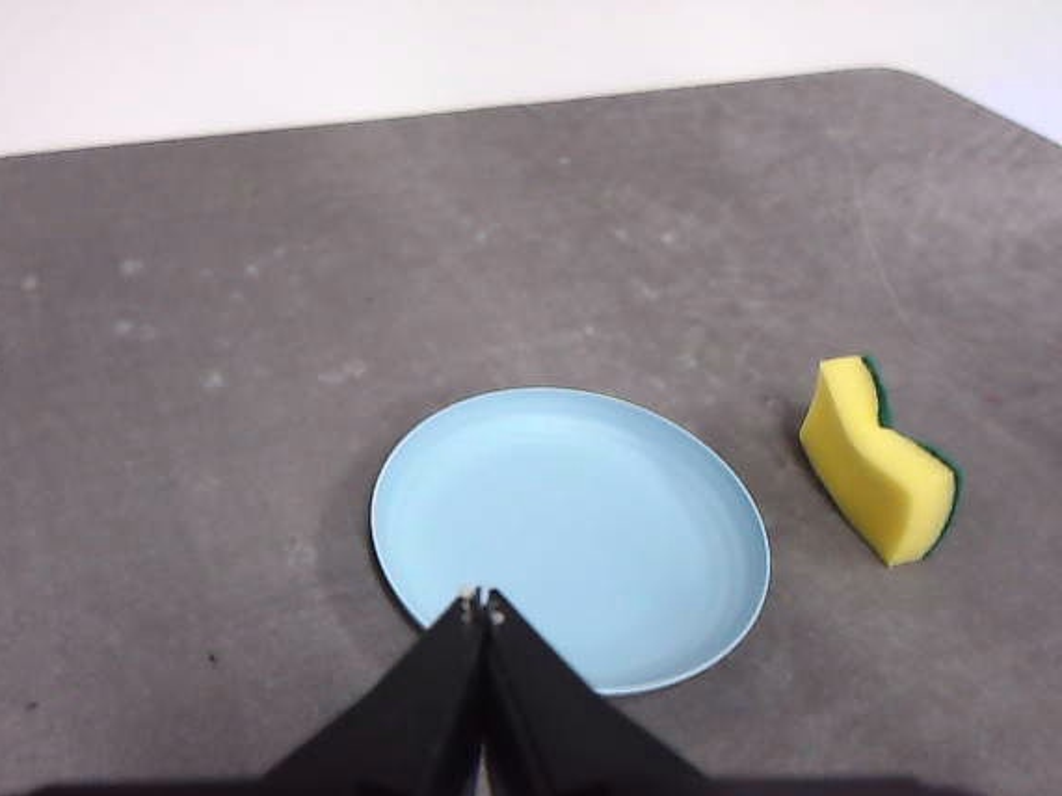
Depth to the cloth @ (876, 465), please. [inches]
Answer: 17.2in.
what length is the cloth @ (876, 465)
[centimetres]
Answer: 10.5cm.
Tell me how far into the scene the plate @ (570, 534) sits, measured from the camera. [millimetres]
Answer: 446mm.
